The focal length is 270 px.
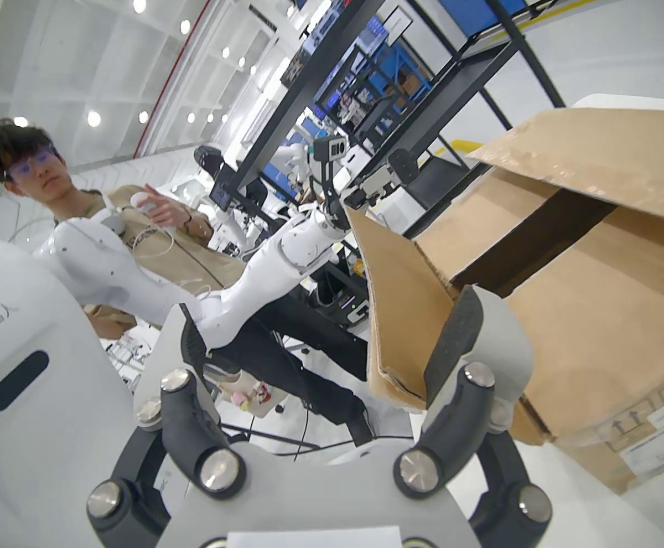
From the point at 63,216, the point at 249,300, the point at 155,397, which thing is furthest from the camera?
the point at 63,216

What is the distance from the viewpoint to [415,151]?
0.683m

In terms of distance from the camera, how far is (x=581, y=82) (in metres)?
1.396

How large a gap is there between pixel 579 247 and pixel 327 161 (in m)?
0.359

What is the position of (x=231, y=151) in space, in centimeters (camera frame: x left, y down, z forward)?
(186.2, -222.1, 491.1)

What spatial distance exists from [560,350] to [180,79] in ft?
17.572

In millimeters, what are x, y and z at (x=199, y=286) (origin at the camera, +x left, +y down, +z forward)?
(398, 43, 807)

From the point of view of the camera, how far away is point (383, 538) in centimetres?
4.7

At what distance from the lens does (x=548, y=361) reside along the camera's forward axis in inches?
6.80

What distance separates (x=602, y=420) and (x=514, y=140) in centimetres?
31.7

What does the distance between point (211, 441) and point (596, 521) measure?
0.341 m

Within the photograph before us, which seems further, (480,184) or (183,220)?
(183,220)

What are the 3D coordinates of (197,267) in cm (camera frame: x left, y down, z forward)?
(41.9, -1.6, 83.8)

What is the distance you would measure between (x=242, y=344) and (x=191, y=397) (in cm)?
84.3

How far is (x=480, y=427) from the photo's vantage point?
6.5 centimetres

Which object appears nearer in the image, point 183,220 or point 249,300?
point 249,300

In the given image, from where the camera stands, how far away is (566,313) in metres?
0.182

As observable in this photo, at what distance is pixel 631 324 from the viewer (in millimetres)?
146

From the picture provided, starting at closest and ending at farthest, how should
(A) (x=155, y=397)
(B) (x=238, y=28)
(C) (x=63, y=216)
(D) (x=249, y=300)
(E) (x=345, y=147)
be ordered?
(A) (x=155, y=397), (E) (x=345, y=147), (D) (x=249, y=300), (C) (x=63, y=216), (B) (x=238, y=28)

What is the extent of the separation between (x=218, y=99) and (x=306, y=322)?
5.244 metres

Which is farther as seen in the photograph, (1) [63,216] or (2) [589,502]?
(1) [63,216]

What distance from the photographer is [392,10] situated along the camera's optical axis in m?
2.243

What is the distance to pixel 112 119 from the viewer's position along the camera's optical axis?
145.76 inches
